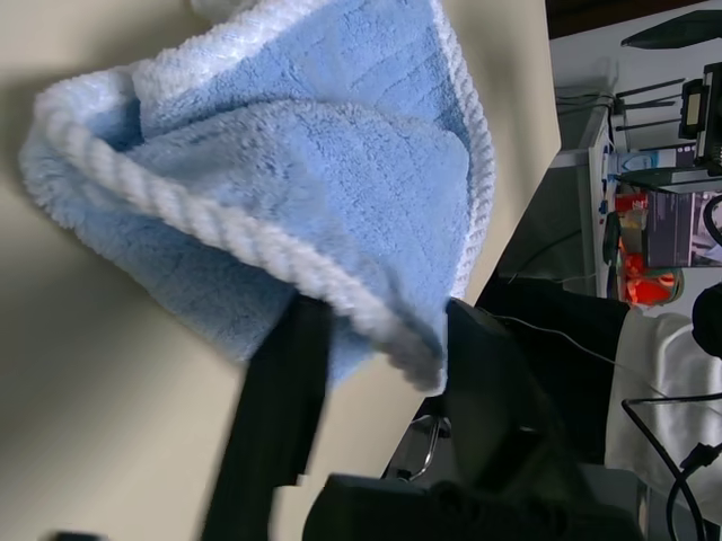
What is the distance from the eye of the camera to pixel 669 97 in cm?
168.1

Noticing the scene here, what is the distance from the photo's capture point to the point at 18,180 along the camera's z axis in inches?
4.45

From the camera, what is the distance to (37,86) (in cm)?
11.4

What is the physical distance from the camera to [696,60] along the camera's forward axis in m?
1.727

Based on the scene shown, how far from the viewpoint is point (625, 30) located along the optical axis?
74.05 inches

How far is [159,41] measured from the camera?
0.456 feet

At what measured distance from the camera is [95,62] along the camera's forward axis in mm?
124
